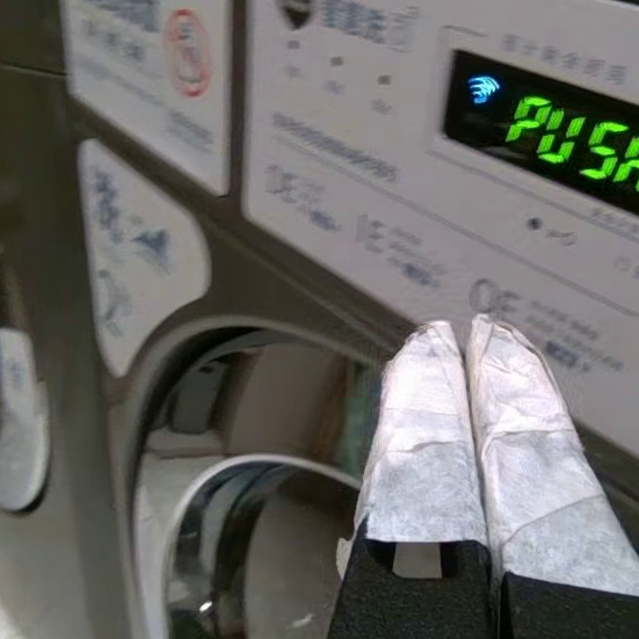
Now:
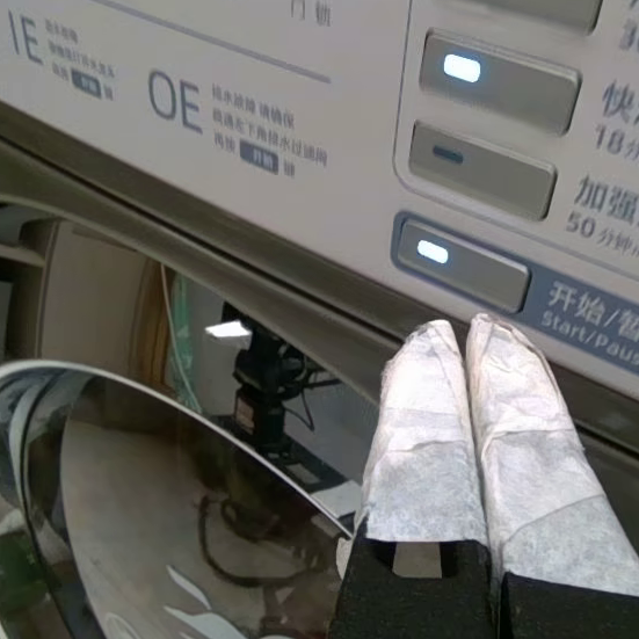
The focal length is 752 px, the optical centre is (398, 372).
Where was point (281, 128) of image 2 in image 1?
[586, 339]
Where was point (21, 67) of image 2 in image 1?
[358, 252]
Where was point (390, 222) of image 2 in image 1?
out of view
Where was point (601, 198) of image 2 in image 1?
out of view
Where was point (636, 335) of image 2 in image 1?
out of view
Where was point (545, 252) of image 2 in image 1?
out of view
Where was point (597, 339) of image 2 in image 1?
out of view
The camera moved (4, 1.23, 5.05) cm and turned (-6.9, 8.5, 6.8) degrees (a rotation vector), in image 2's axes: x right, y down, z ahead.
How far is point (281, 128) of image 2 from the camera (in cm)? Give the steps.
Same point in image 1: (586, 339)
Lens distortion: small
Without the rotation = (586, 339) rotated by (6.9, -8.5, -6.8) degrees = (462, 234)
Shift in x = 462 - 281 = 181 px
Pixels from centre = 462 - 398 = 64 px
Depth = (focal length · move right - pixels from centre · move ahead) / shift = (752 · 4 - 64 · 5.05) / 181 = (3008 - 323.2) / 181 = 2684.8 / 181 = 14.8 cm
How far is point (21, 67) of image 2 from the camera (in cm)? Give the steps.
Same point in image 1: (358, 252)
Lens distortion: small
Without the rotation = (358, 252) rotated by (6.9, -8.5, -6.8) degrees = (222, 166)
Shift in x = 222 - 21 = 201 px
Pixels from centre = 222 - 398 = -176 px
Depth = (focal length · move right - pixels from centre · move ahead) / shift = (752 · 4 - (-176) · 5.05) / 201 = (3008 - (-888.8)) / 201 = 3896.8 / 201 = 19.4 cm
